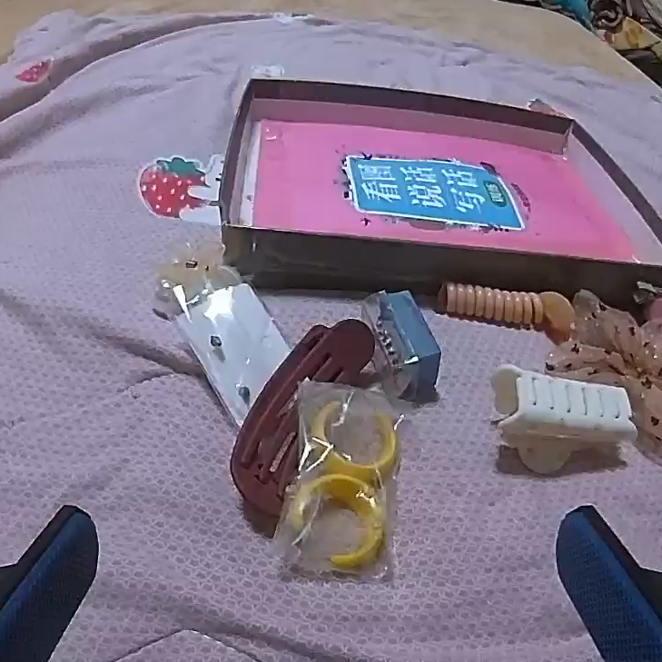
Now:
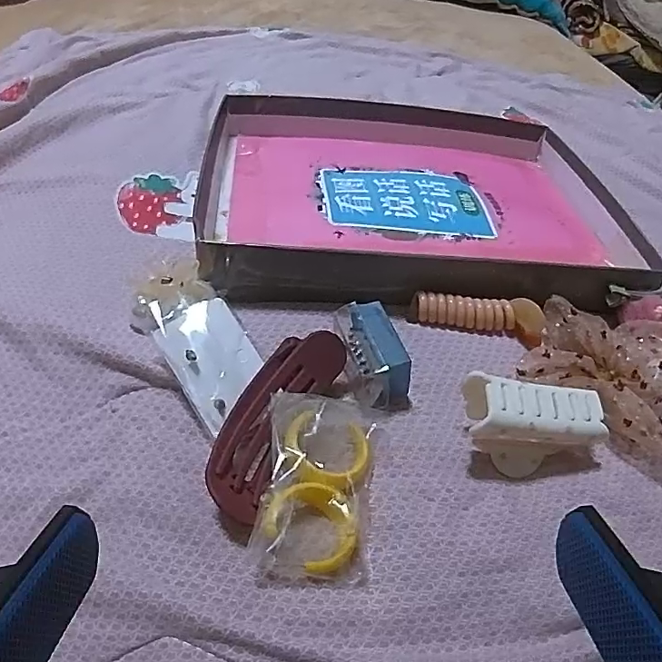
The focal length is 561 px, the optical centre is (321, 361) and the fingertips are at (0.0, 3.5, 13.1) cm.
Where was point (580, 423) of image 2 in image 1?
[609, 420]
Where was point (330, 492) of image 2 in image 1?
[357, 484]
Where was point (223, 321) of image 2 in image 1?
[249, 307]
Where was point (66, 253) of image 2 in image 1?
[87, 235]
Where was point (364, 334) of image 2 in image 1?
[393, 323]
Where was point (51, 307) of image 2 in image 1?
[70, 289]
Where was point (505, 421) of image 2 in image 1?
[535, 416]
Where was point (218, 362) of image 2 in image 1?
[243, 349]
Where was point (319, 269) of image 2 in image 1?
[345, 256]
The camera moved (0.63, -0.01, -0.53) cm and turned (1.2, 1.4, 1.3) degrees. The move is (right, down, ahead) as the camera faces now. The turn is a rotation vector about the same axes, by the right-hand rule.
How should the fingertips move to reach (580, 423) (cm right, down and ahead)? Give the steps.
In image 1: (609, 420)
Lens distortion: too large to triangulate
Depth by eye ≈ 23.7 cm
Right of the camera ≈ 11.9 cm
Down from the camera ≈ 2.8 cm
From the fingertips = (right, down, depth) − fingertips = (11.9, 2.8, 23.7) − (0.0, 3.5, 13.1) = (11.9, -0.7, 10.6) cm
Between the fingers? no
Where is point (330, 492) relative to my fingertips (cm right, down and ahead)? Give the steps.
In image 1: (357, 484)
Lens distortion: too large to triangulate
Depth by eye ≈ 22.0 cm
Right of the camera = (x − centre x) × depth ÷ focal length = (330 − 321) × 22.0 ÷ 561 = 0.4 cm
Down from the camera = (y − centre y) × depth ÷ focal length = (492 − 361) × 22.0 ÷ 561 = 5.1 cm
From the fingertips = (right, down, depth) − fingertips = (0.4, 5.1, 22.0) − (0.0, 3.5, 13.1) = (0.4, 1.6, 8.9) cm
Between the fingers? no
